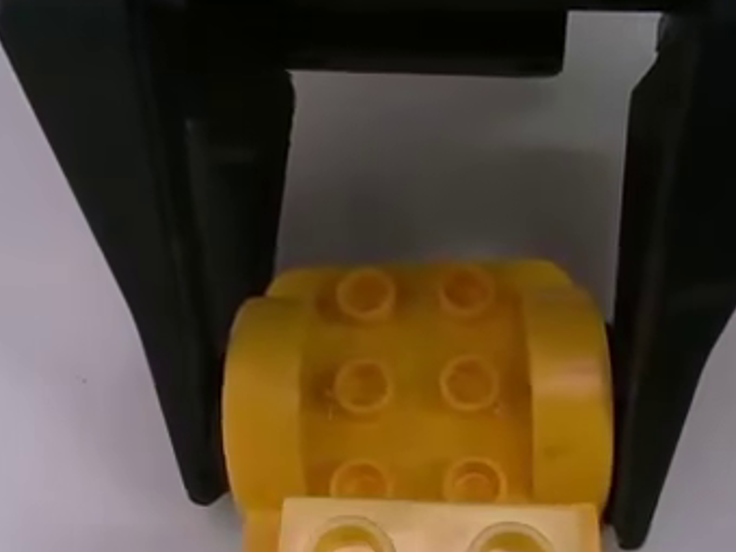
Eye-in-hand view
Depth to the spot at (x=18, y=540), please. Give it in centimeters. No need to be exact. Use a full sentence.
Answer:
The distance from the camera to the spot at (x=18, y=540) is 15 cm.
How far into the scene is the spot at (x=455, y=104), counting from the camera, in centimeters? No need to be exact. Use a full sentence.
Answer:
Along the camera's viewing axis, the spot at (x=455, y=104) is 19 cm out.
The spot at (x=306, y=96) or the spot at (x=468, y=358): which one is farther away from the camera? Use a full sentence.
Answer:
Given the spot at (x=306, y=96) and the spot at (x=468, y=358), the farther one from the lens is the spot at (x=306, y=96).
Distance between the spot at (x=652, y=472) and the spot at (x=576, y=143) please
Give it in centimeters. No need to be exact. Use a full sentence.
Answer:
The 3D distance between the spot at (x=652, y=472) and the spot at (x=576, y=143) comes to 8 cm.
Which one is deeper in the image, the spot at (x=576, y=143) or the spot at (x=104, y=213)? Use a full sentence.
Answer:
Of the spot at (x=104, y=213) and the spot at (x=576, y=143), the more distant from the viewpoint is the spot at (x=576, y=143).
